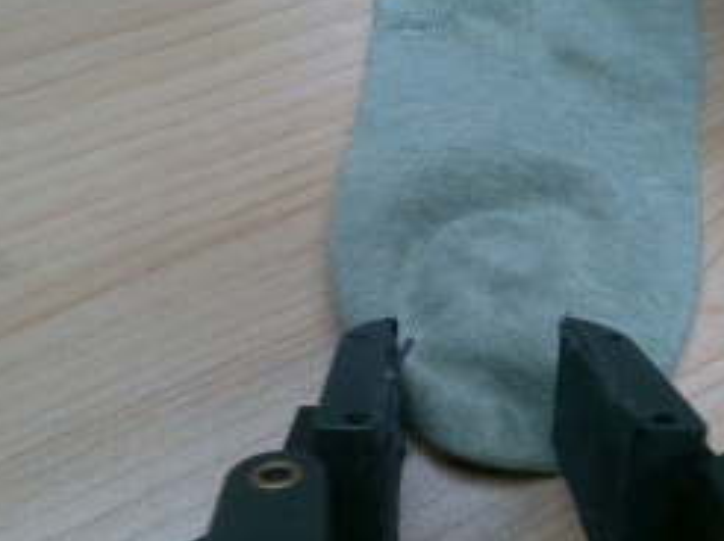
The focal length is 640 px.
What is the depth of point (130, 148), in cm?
14.3
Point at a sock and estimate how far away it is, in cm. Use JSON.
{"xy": [519, 213], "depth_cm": 13.5}
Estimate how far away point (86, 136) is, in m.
0.143
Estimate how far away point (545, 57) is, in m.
0.165
